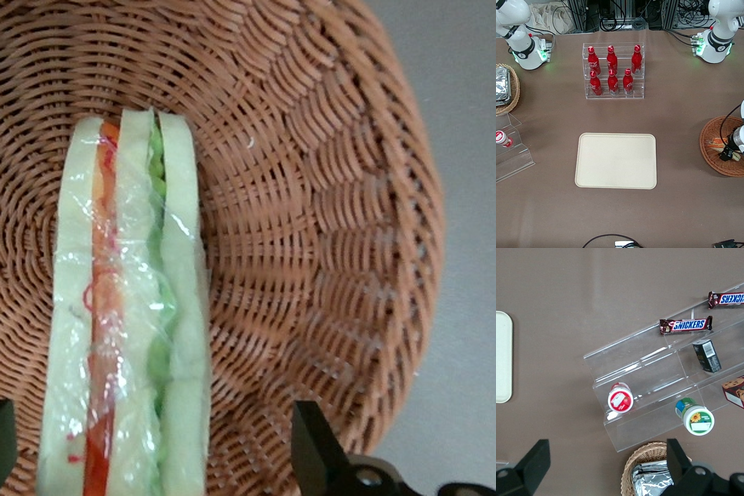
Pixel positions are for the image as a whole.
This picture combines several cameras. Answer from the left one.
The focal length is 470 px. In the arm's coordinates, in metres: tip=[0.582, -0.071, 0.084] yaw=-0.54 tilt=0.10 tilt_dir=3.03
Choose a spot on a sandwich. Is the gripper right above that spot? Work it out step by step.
Sandwich: pixel (125, 323)
Spot straight below the gripper: (157, 406)
Error right in the picture ≈ -0.006 m
Error up in the picture ≈ 0.036 m
Picture right, in the arm's axes = (cos(yaw), sin(yaw)) = (cos(-0.54), sin(-0.54)) = (0.858, -0.514)
Picture up, in the arm's axes = (-sin(yaw), cos(yaw)) = (0.514, 0.858)
Move = error right · picture right + error up · picture up = -0.006 · (0.858, -0.514) + 0.036 · (0.514, 0.858) = (0.013, 0.034) m
Goal = tip + move = (0.582, -0.071) + (0.013, 0.034) = (0.595, -0.037) m
Length of the move = √(0.013² + 0.034²) = 0.036 m
Lined up (within 0.02 m)? 0.036 ≥ 0.02, so no
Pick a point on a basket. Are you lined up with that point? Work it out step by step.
Basket: pixel (323, 178)
Spot straight below the gripper: (157, 406)
Error right in the picture ≈ 0.065 m
Error up in the picture ≈ 0.074 m
Picture right, in the arm's axes = (cos(yaw), sin(yaw)) = (cos(-0.54), sin(-0.54)) = (0.858, -0.514)
Picture up, in the arm's axes = (-sin(yaw), cos(yaw)) = (0.514, 0.858)
Move = error right · picture right + error up · picture up = 0.065 · (0.858, -0.514) + 0.074 · (0.514, 0.858) = (0.094, 0.030) m
Goal = tip + move = (0.582, -0.071) + (0.094, 0.030) = (0.676, -0.041) m
Length of the move = √(0.094² + 0.030²) = 0.099 m
Lined up (within 0.02 m)? 0.099 ≥ 0.02, so no
